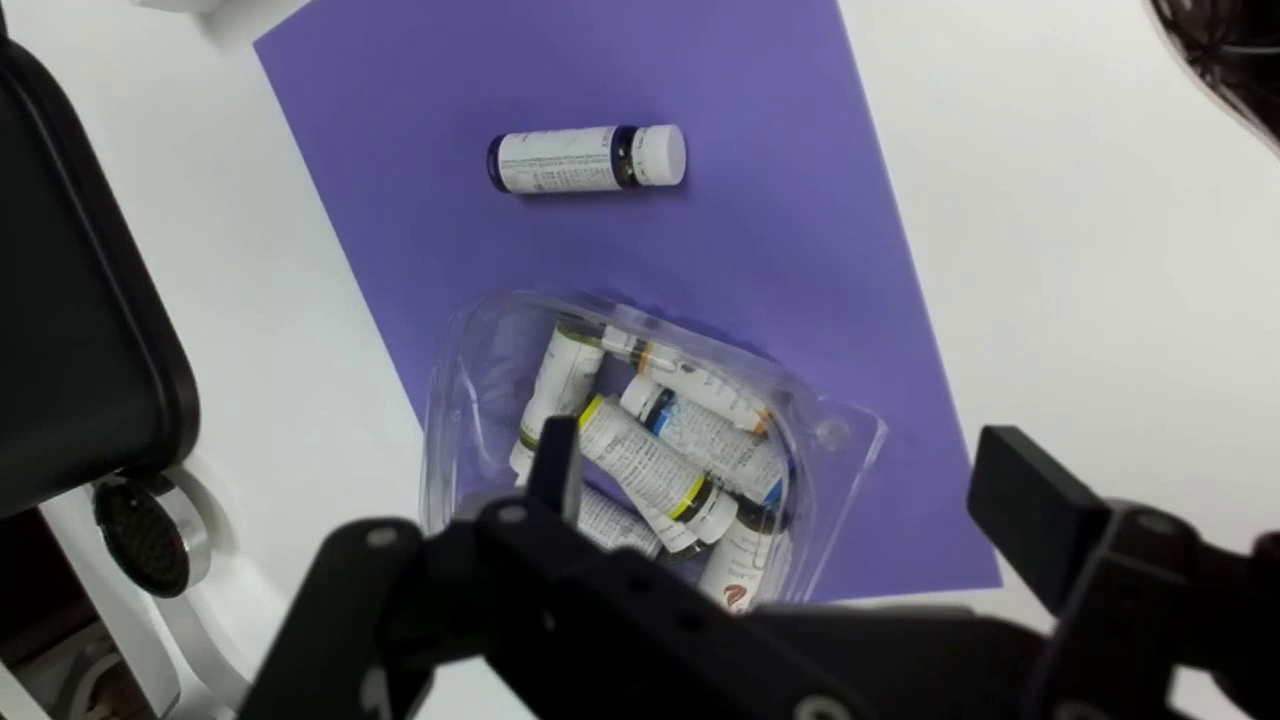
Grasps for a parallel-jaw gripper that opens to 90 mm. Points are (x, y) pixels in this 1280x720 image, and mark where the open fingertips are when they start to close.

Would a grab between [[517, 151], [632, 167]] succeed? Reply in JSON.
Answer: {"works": false, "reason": "too_narrow"}

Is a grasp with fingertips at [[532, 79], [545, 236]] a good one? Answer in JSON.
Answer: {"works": true}

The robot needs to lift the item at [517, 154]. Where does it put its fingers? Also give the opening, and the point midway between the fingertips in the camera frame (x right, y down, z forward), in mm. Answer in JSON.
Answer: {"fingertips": [[589, 98], [599, 212]], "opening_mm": 44, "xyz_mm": [-20, -84, 297]}

